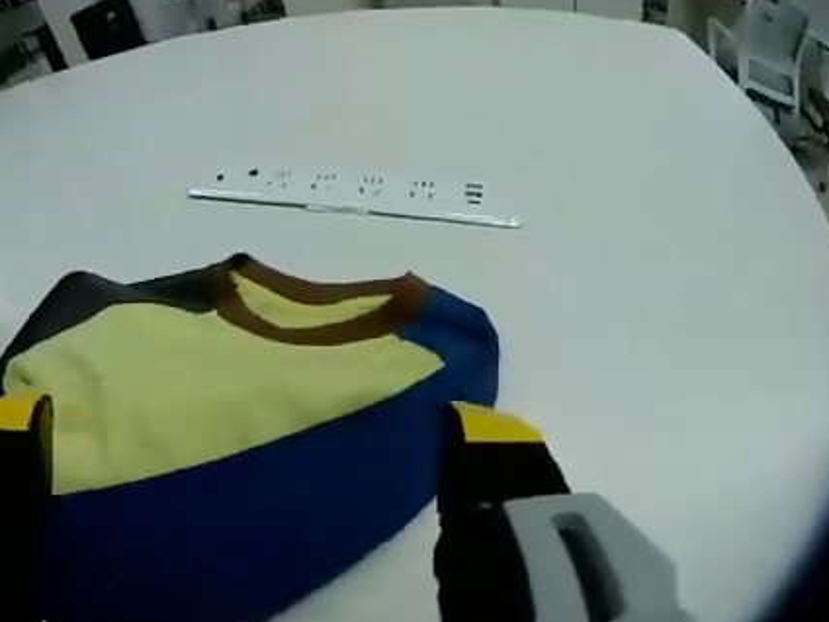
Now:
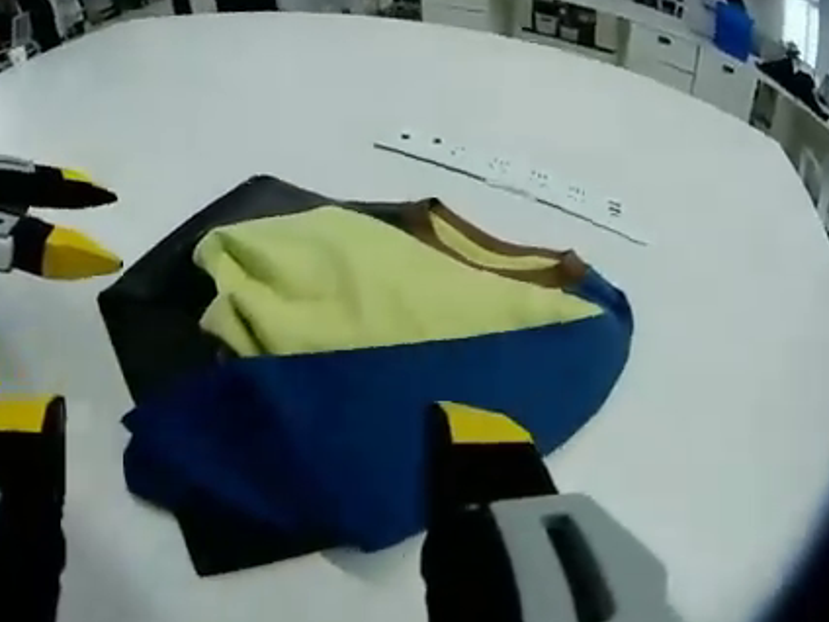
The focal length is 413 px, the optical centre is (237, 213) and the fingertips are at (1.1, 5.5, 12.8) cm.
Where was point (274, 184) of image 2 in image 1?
[79, 282]
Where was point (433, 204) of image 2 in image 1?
[238, 261]
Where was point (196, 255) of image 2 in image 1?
[5, 386]
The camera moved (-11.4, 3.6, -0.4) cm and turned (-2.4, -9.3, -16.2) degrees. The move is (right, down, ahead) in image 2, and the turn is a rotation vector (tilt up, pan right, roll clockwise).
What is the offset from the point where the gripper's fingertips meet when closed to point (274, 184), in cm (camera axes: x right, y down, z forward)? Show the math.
In image 1: (79, 282)
Lens distortion: small
Without the rotation = (79, 282) rotated by (2.4, 9.3, 16.2) degrees = (142, 226)
Parallax in x = 142 - 274 = -132 px
Pixels from centre = 142 - 237 = -95 px
Depth = (focal length * move right - pixels from centre * move ahead) / parallax = (413 * (-11.4) - (-95) * (-0.4)) / (-132) = (-4708.2 - 38) / (-132) = -4746.2 / (-132) = 36.0 cm
Right of the camera = (x - centre x) * depth / focal length = (274 - 237) * 36.0 / 413 = 3.2 cm
Down from the camera = (y - centre y) * depth / focal length = (184 - 213) * 36.0 / 413 = -2.5 cm
Offset = (right, down, depth) - fingertips = (3.2, -2.5, 36.0) - (1.1, 5.5, 12.8) = (2.1, -8.0, 23.2) cm
Would the fingertips close on that exact spot? no
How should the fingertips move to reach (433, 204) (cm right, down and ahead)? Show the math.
In image 1: (238, 261)
Lens distortion: too large to triangulate
Estimated depth ≈ 30.2 cm
Right of the camera ≈ 15.6 cm
Down from the camera ≈ -0.7 cm
Offset = (right, down, depth) - fingertips = (15.6, -0.7, 30.2) - (1.1, 5.5, 12.8) = (14.5, -6.2, 17.4) cm
Would the fingertips close on that exact spot? no
